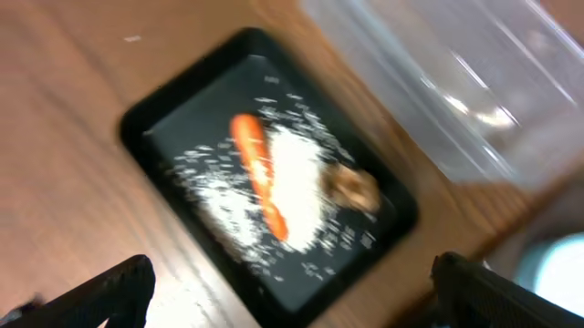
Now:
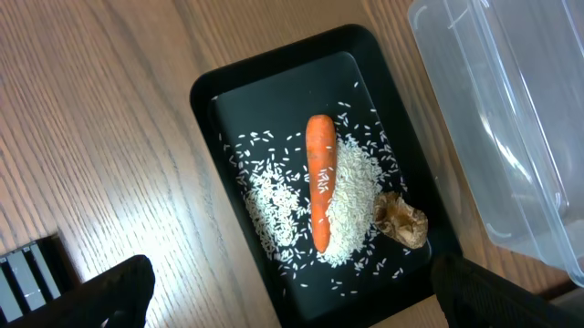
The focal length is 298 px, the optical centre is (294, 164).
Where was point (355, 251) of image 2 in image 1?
[317, 230]
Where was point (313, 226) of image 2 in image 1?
[268, 218]
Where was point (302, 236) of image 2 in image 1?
[262, 231]
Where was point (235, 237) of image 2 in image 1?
[200, 252]
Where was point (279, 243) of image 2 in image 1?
[242, 244]
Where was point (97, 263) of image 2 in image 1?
hidden
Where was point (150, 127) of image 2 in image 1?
[97, 176]
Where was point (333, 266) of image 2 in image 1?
[302, 251]
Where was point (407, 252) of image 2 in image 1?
[374, 219]
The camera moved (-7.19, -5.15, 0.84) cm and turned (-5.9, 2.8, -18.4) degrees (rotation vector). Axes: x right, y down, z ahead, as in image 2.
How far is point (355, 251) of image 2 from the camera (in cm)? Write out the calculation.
Match in image 1: (317, 230)
Lens distortion: small
With the camera's turn undone = (317, 230) rotated by (5.9, -2.8, 18.4) degrees = (286, 200)
Shift in x = 286 - 355 = -69 px
Pixels from centre = 286 - 294 = -8 px
Depth = (focal length · move right - pixels from centre · move ahead) / shift = (298 · (-7.19) - (-8) · 0.84) / (-69) = (-2142.62 - (-6.72)) / (-69) = -2135.9 / (-69) = 31.0 cm
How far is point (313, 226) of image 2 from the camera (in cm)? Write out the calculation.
Match in image 1: (268, 218)
Lens distortion: small
With the camera's turn undone = (268, 218) rotated by (5.9, -2.8, 18.4) degrees = (243, 174)
Shift in x = 243 - 313 = -70 px
Pixels from centre = 243 - 294 = -51 px
Depth = (focal length · move right - pixels from centre · move ahead) / shift = (298 · (-7.19) - (-51) · 0.84) / (-70) = (-2142.62 - (-42.84)) / (-70) = -2099.78 / (-70) = 30.0 cm
